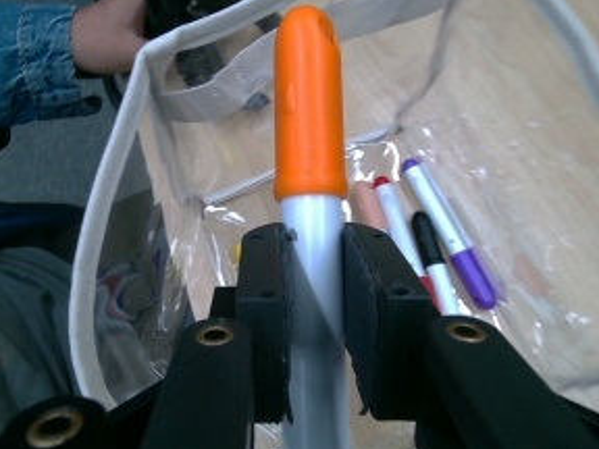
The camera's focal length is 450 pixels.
From the viewpoint of this photo, the spot at x=306, y=277 is 104 millimeters away.
From the viewpoint of this photo, the spot at x=102, y=129 is 1167 millimeters away.
From the viewpoint of this photo, the spot at x=564, y=339 is 348 millimeters away.
From the viewpoint of this photo, the spot at x=327, y=40 is 127 millimeters away.
From the viewpoint of this photo, the spot at x=460, y=335 is 74 millimeters away.
From the viewpoint of this photo, the spot at x=290, y=163 is 113 millimeters away.
The 3D distance between the spot at x=102, y=129 and the spot at x=327, y=40 comes to 1183 millimeters.
